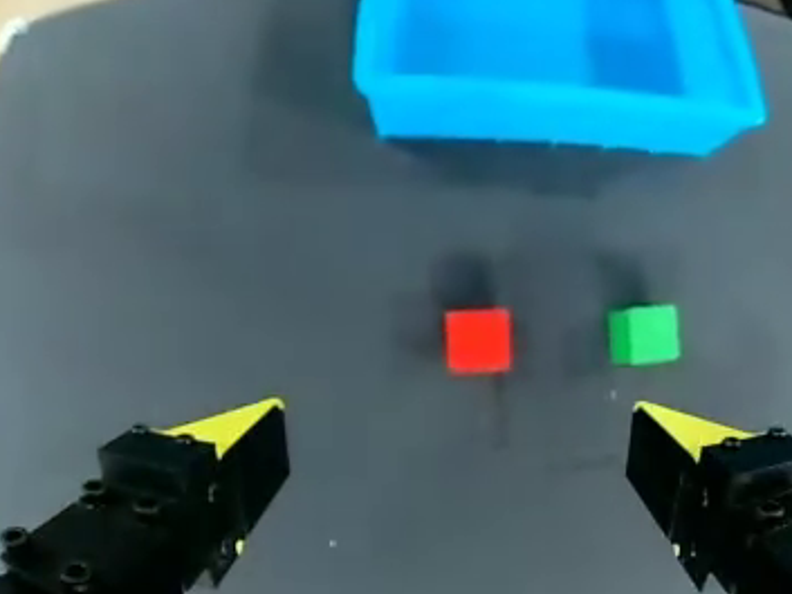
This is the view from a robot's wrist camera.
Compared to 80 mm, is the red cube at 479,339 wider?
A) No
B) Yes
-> A
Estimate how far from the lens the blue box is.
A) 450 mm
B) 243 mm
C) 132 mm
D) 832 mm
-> B
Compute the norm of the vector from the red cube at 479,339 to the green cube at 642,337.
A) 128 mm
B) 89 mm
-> B
